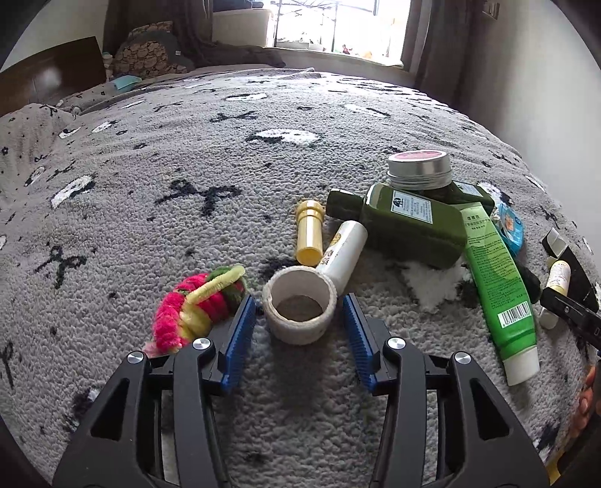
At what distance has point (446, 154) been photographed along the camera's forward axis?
7.05 inches

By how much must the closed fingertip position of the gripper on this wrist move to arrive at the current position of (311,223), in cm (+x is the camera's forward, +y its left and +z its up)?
(2.1, -0.7, 4.7)

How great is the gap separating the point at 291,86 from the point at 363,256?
0.557m

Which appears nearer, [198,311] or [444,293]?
[198,311]

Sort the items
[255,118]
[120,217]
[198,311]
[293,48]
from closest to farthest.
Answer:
[198,311] < [120,217] < [255,118] < [293,48]

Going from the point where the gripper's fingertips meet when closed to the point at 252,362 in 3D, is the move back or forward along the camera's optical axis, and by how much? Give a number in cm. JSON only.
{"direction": "back", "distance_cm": 3.0}

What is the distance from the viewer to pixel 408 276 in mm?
142

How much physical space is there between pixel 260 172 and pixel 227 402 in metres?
0.196

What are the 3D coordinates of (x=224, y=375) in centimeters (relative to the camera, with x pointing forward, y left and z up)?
(6.5, 2.6, -4.5)

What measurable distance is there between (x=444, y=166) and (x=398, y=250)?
0.103m

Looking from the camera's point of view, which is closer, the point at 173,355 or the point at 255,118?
the point at 173,355

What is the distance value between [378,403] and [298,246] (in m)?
0.100

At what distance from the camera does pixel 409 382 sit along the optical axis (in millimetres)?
56

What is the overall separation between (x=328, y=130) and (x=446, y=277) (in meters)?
0.256

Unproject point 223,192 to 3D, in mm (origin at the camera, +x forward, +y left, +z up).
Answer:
(194, 69, 44)

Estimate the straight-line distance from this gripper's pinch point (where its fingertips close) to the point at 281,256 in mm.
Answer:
33

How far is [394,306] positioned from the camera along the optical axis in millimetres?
127

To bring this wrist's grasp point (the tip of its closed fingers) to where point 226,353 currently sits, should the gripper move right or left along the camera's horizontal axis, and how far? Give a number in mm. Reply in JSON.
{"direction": "left", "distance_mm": 27}

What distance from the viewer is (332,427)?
3.13 inches

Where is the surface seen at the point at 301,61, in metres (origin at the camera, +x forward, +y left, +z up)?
(1.153, 0.001, 1.160)

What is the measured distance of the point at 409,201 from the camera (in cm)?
15.4

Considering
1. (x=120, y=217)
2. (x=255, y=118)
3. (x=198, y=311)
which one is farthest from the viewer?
(x=255, y=118)

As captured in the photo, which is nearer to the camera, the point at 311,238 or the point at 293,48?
the point at 311,238

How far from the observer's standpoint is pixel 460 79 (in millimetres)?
1044

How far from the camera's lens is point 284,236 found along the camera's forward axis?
161mm

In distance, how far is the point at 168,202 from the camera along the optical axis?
0.181 m
